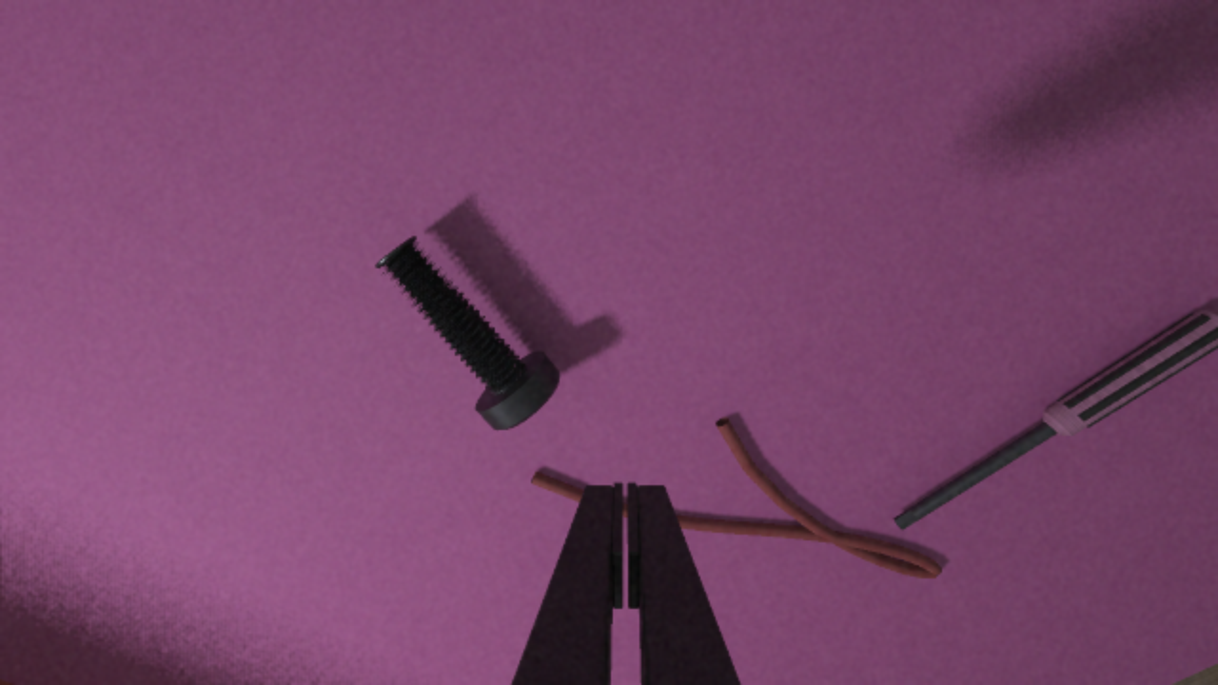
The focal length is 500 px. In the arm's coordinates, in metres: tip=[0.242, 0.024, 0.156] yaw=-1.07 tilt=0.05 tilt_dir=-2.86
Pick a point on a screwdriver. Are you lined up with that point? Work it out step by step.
Screwdriver: at (1093, 400)
Spot straight below the gripper: (627, 315)
Offset right in the image ≈ 0.202 m
Offset up in the image ≈ -0.035 m
Image right, in the arm's axes = (cos(yaw), sin(yaw)) = (cos(-1.07), sin(-1.07)) = (0.480, -0.877)
Image up, in the arm's axes = (-sin(yaw), cos(yaw)) = (0.877, 0.480)
Move = offset right × image right + offset up × image up = 0.202 × (0.480, -0.877) + (-0.035) × (0.877, 0.480) = (0.066, -0.194) m
Target = tip + move = (0.242, 0.024) + (0.066, -0.194) = (0.308, -0.170) m
Distance to move = √(0.066² + (-0.194)²) = 0.205 m
Lined up (within 0.02 m)? 0.205 ≥ 0.02, so no
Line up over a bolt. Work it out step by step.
Bolt: at (474, 341)
Spot straight below the gripper: (627, 315)
Offset right in the image ≈ -0.061 m
Offset up in the image ≈ 0.000 m
Image right, in the arm's axes = (cos(yaw), sin(yaw)) = (cos(-1.07), sin(-1.07)) = (0.480, -0.877)
Image up, in the arm's axes = (-sin(yaw), cos(yaw)) = (0.877, 0.480)
Move = offset right × image right + offset up × image up = -0.061 × (0.480, -0.877) + 0.000 × (0.877, 0.480) = (-0.029, 0.053) m
Target = tip + move = (0.242, 0.024) + (-0.029, 0.053) = (0.213, 0.077) m
Distance to move = √((-0.029)² + 0.053²) = 0.060 m
Lined up already (within 0.02 m)? 0.060 ≥ 0.02, so no
